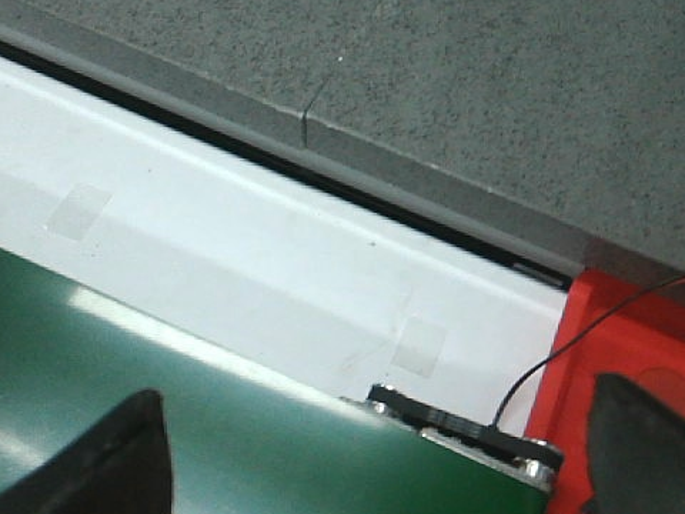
Identify whichever of point (x=186, y=62) and point (x=224, y=380) lies farther from the camera.
Point (x=186, y=62).

what depth is point (x=415, y=336) at
(in millimeters) No need to be exact.
502 millimeters.

Can you tell how far point (x=314, y=313) is from the camera (millimeters)? No need to be exact.
508 millimeters.

What's the distance from my viewpoint to point (x=49, y=212) (millimeters)? No need to be exact.
542 millimeters.

How far away from the viewer does point (x=269, y=369) sit (millimeters)? No need to be exact.
417 millimeters.

please estimate depth for point (x=615, y=180)
(in millimeters) No need to be exact.
462 millimeters.

